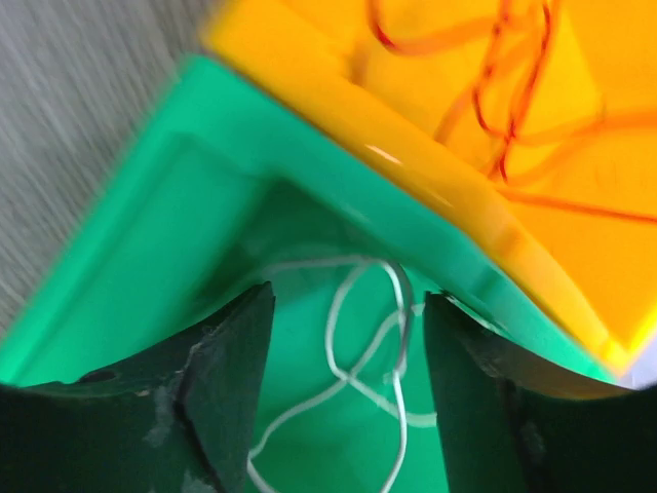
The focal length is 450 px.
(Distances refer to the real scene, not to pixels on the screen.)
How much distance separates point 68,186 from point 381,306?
125 mm

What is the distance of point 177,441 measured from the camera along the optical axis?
0.07 meters

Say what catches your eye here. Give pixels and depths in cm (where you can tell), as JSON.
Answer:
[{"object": "orange tray", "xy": [635, 205], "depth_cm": 17.7}, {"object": "green tray", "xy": [174, 236]}, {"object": "orange wire", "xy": [524, 97]}, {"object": "white cable", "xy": [330, 329]}]

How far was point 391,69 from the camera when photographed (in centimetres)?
14.7

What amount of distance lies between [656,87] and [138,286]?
7.83 inches

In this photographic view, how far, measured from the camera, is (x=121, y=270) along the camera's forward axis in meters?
0.10

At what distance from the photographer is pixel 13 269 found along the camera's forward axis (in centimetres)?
12.2

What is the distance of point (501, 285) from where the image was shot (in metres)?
0.10

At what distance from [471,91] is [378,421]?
6.12 inches

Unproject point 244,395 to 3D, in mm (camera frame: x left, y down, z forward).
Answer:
(21, 38, 115)

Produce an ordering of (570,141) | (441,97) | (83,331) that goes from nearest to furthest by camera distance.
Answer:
(83,331) → (441,97) → (570,141)

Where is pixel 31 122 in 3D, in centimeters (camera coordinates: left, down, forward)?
(7.1, -3.0, 11.0)

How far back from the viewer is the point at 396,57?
14.6 centimetres

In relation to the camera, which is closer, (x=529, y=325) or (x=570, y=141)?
(x=529, y=325)

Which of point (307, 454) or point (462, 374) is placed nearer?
point (462, 374)

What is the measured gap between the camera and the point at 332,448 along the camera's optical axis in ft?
0.69

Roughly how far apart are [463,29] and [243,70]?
0.10 metres

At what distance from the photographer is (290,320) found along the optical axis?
6.87 inches
